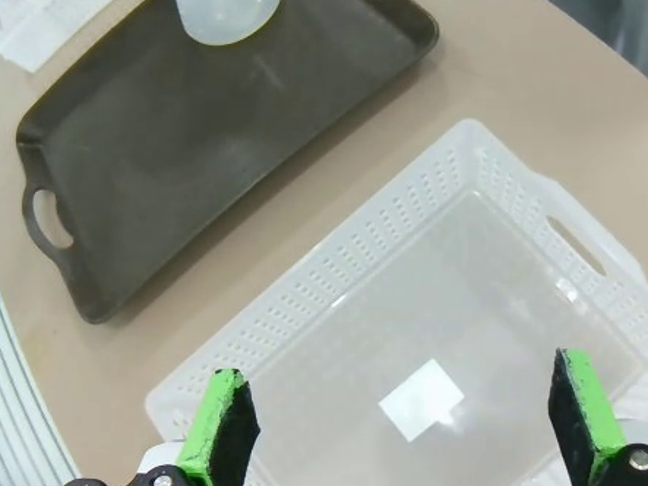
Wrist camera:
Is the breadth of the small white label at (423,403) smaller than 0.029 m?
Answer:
No
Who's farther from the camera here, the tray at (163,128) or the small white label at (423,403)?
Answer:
The tray
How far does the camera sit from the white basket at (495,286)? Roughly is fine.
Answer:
38 cm
